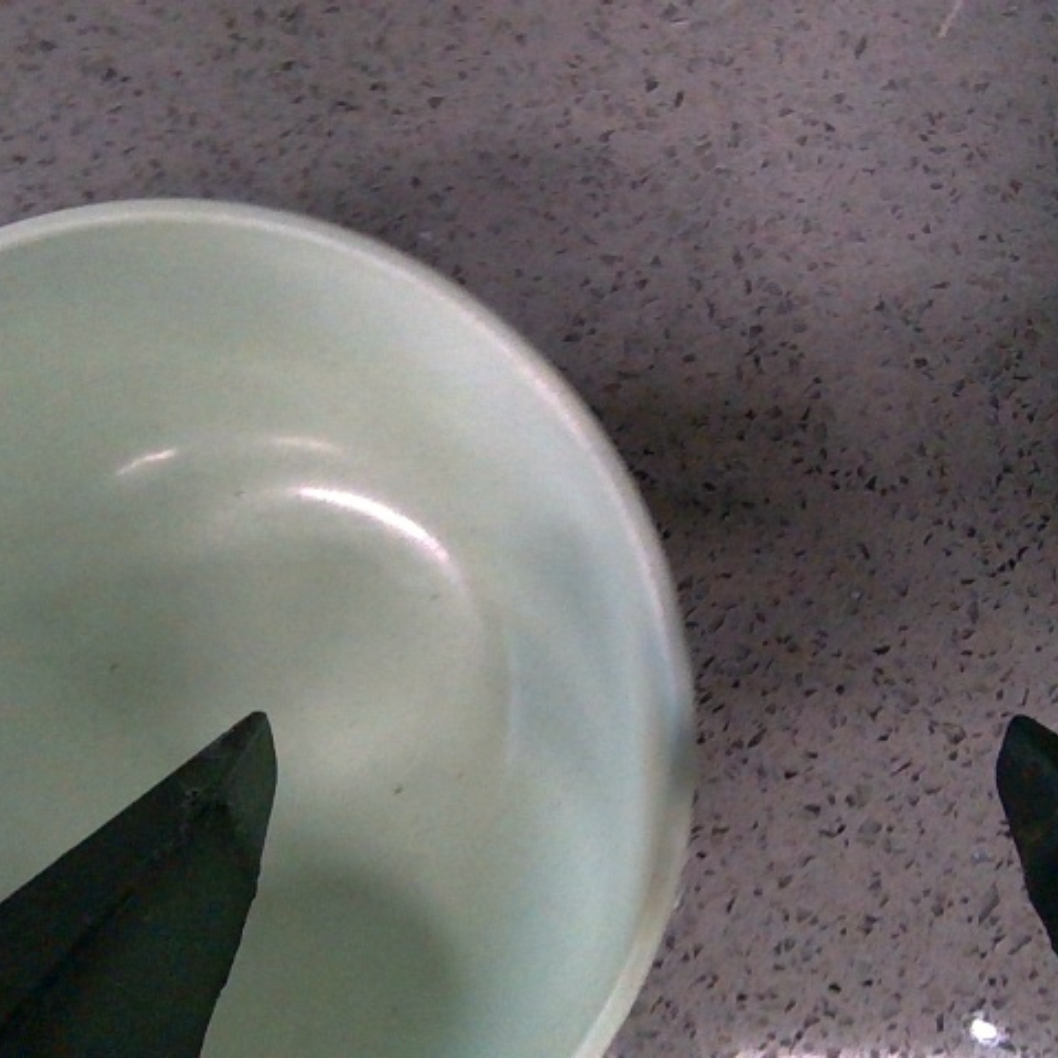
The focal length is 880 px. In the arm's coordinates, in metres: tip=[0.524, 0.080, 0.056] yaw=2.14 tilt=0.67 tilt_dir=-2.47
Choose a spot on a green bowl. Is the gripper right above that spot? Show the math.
Green bowl: at (197, 463)
Spot straight below the gripper: (616, 735)
Gap right in the picture ≈ -0.070 m
Gap up in the picture ≈ 0.040 m
Picture right, in the arm's axes = (cos(yaw), sin(yaw)) = (cos(2.14), sin(2.14)) = (-0.539, 0.842)
Picture up, in the arm's axes = (-sin(yaw), cos(yaw)) = (-0.842, -0.539)
Move = gap right · picture right + gap up · picture up = -0.070 · (-0.539, 0.842) + 0.040 · (-0.842, -0.539) = (0.004, -0.081) m
Goal = tip + move = (0.524, 0.080) + (0.004, -0.081) = (0.528, -0.001) m
Length of the move = √(0.004² + (-0.081)²) = 0.081 m
Lined up (within 0.02 m)? 0.081 ≥ 0.02, so no
